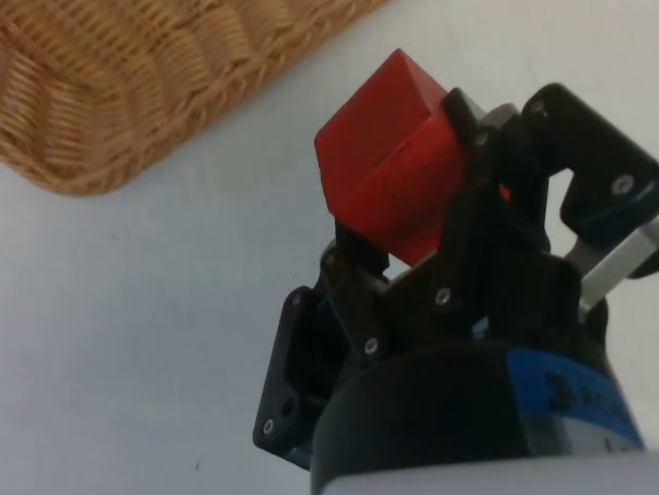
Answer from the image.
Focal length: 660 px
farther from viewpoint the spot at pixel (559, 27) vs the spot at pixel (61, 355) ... spot at pixel (61, 355)
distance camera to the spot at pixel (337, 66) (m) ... 0.386
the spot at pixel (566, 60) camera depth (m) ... 0.396
